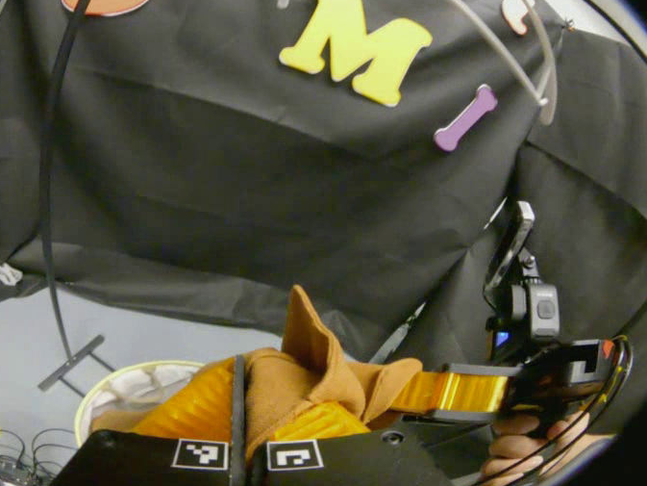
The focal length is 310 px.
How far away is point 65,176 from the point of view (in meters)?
0.56

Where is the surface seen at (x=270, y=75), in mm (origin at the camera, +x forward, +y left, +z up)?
(563, 95, 407)

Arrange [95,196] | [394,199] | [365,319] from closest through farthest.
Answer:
1. [95,196]
2. [394,199]
3. [365,319]

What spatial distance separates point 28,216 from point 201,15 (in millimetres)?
777

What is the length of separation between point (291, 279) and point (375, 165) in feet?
1.61

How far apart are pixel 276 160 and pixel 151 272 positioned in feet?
1.88

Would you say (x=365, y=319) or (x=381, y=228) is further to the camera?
(x=365, y=319)

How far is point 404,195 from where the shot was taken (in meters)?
0.86

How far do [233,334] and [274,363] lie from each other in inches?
41.95

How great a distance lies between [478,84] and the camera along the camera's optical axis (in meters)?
0.64

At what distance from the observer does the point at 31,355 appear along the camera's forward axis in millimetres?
584

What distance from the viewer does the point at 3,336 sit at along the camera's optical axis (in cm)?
54.8

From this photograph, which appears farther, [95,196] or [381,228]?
[381,228]

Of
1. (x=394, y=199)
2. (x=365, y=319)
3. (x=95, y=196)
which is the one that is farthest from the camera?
(x=365, y=319)

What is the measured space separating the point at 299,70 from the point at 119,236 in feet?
2.27

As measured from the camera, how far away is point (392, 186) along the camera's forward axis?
83.4 cm

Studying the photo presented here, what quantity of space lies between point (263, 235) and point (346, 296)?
0.43 metres

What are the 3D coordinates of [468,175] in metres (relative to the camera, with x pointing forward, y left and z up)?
(0.824, -0.442, 0.212)

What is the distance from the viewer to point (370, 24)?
510 mm

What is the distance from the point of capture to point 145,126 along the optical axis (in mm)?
554

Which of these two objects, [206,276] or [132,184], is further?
[206,276]

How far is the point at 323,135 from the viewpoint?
27.20 inches

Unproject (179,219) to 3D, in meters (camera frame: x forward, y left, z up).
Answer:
(0.745, 0.379, 0.068)
